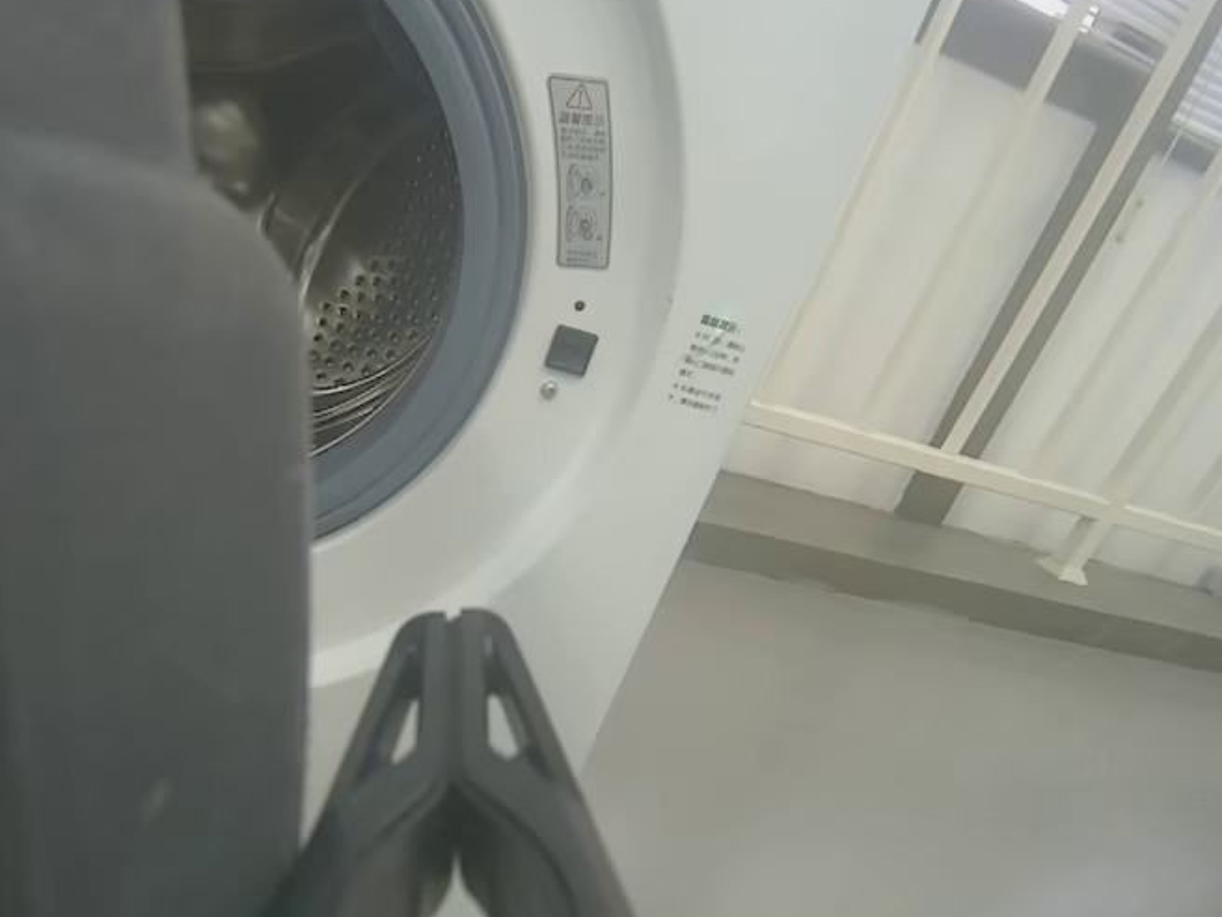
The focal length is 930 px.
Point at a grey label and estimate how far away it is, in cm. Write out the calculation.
Position in the image: (582, 172)
Endpoints: (577, 77), (589, 269)
Apparent size = sqrt((589 - 577)^2 + (269 - 77)^2) = 192 px
True size ≈ 8.1 cm
Distance = focal length * true size / apparent size = 930 * 8.1 / 192 = 39.2 cm
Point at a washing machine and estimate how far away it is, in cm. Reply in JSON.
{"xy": [755, 103], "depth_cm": 38.9}
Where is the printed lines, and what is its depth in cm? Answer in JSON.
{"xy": [718, 364], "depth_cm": 44.2}
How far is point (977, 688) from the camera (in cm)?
124.4
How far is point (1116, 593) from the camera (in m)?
1.497
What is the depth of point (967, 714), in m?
1.173
